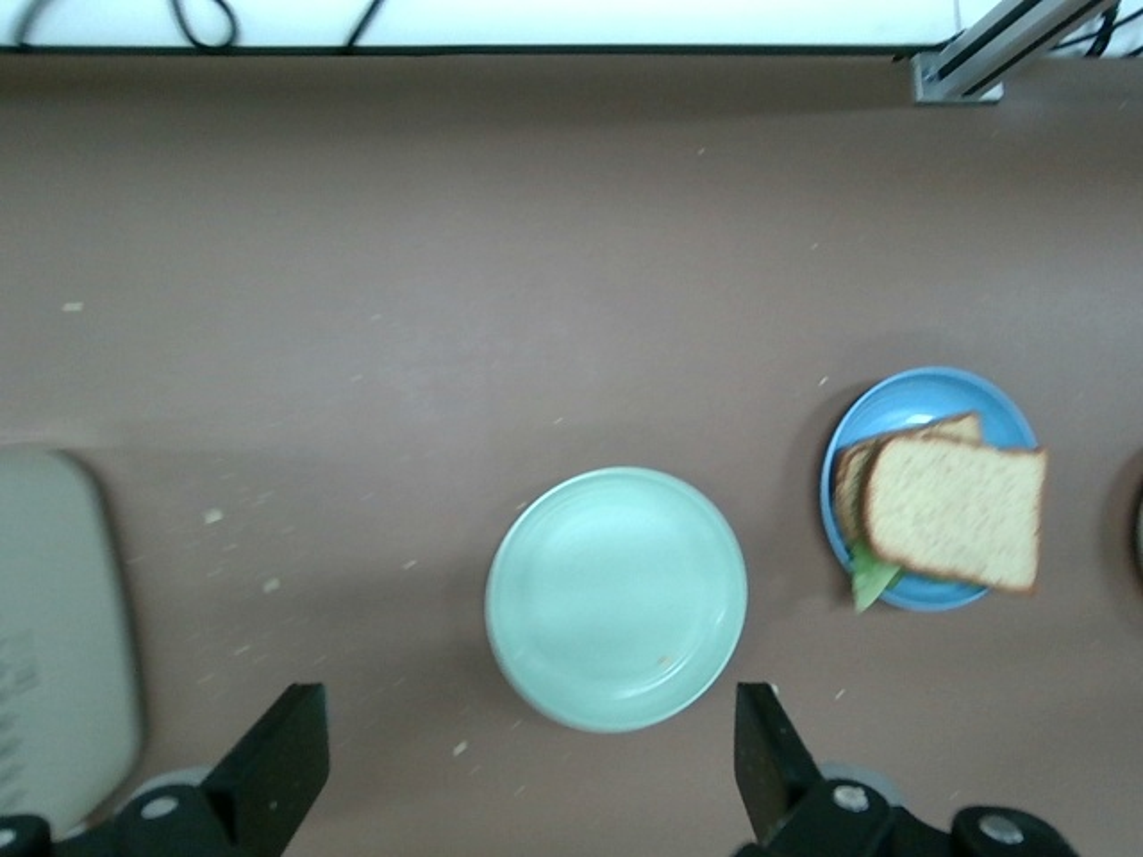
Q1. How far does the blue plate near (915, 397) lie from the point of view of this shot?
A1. Around 58.4 cm.

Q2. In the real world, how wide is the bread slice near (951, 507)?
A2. Around 13.6 cm.

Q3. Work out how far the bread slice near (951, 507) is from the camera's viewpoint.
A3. Around 52.4 cm.

